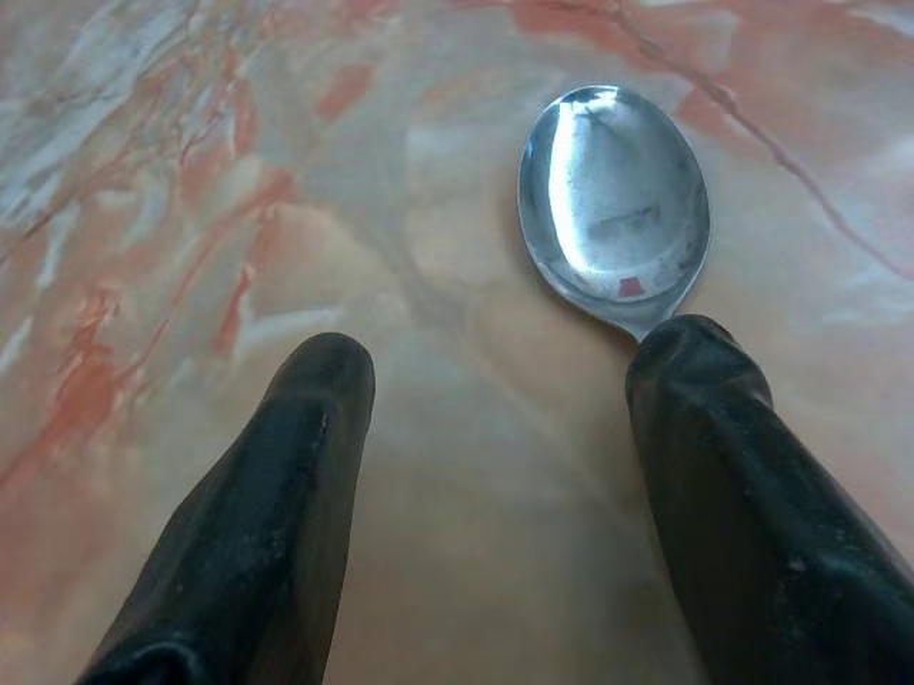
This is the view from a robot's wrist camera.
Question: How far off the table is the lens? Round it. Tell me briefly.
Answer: The camera is at 5 inches.

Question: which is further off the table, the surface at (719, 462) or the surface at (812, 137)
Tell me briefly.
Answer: The surface at (719, 462) is higher.

